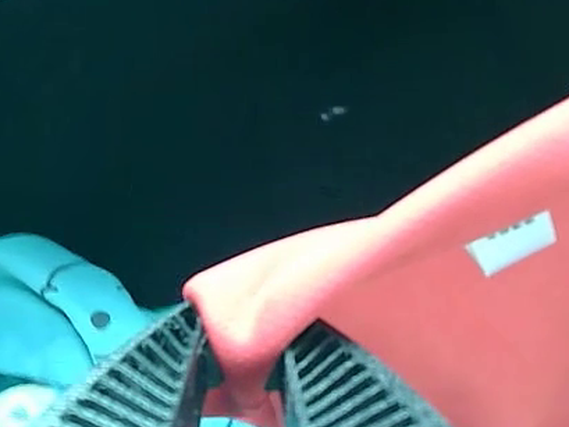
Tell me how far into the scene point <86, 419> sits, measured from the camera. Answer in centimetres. 9.1
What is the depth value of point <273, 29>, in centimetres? 34.6
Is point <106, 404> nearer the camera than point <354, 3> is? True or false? true
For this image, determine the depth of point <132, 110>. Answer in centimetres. 35.8
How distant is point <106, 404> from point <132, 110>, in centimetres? 28.4
